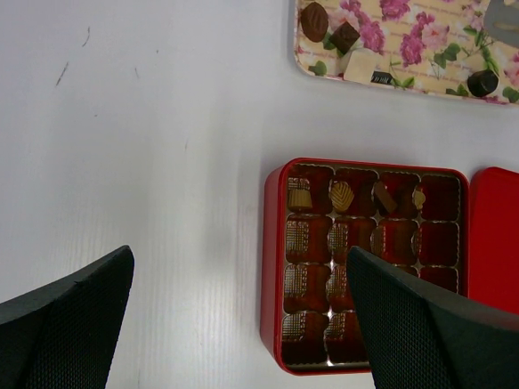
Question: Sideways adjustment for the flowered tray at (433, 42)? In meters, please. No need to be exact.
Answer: right by 0.21m

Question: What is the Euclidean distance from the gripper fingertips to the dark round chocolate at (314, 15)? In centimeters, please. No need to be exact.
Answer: 30cm

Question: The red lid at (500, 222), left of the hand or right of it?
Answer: right

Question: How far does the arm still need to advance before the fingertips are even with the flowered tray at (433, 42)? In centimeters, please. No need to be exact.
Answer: 31cm

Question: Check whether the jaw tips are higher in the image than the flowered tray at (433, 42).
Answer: no

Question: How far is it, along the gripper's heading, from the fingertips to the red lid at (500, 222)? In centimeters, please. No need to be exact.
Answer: 16cm

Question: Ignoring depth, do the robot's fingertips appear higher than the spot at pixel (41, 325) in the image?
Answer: yes

